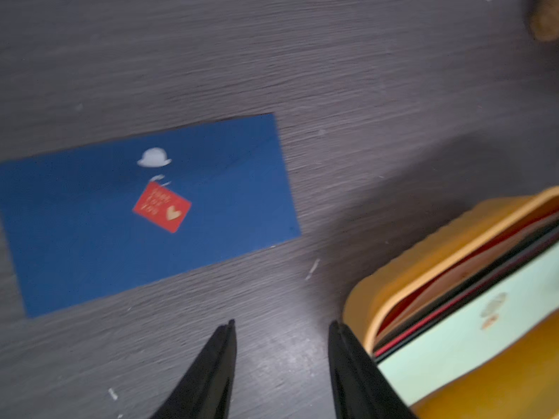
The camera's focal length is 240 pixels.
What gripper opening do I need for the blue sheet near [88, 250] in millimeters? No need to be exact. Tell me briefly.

Measured across, the blue sheet near [88, 250] comes to 110 millimetres.

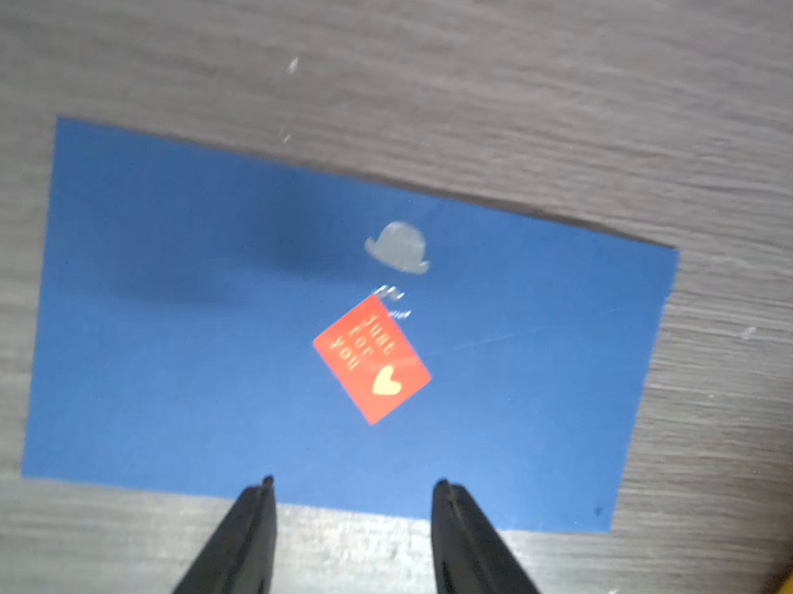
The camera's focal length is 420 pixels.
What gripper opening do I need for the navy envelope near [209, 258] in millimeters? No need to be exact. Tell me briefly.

Measured across, the navy envelope near [209, 258] comes to 109 millimetres.

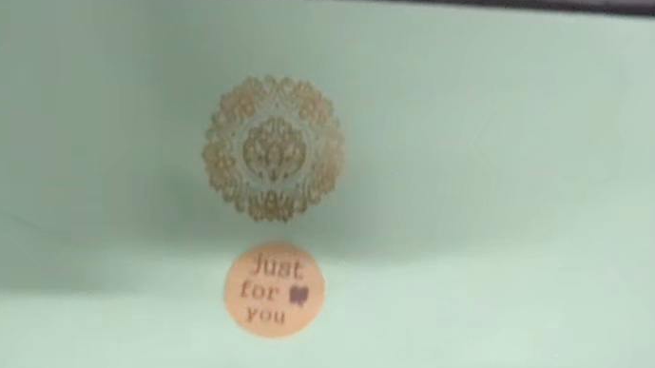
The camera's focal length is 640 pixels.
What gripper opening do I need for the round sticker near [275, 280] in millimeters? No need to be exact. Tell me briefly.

Measured across, the round sticker near [275, 280] comes to 19 millimetres.

